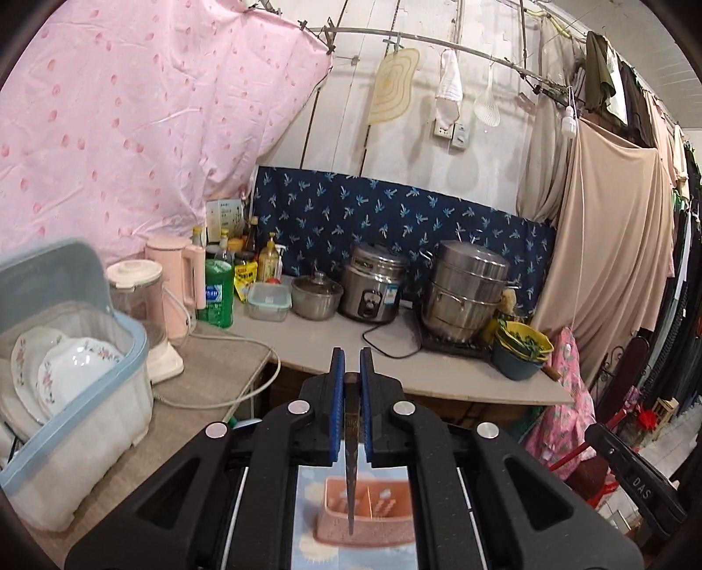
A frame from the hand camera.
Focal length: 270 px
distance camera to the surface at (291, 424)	7 cm
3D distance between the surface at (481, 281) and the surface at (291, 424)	85 cm
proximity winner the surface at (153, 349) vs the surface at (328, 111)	the surface at (153, 349)
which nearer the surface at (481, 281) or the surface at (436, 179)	the surface at (481, 281)
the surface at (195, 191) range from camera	76 cm
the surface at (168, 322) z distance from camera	54 cm
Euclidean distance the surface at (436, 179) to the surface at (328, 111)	61 cm
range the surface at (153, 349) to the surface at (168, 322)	10 cm
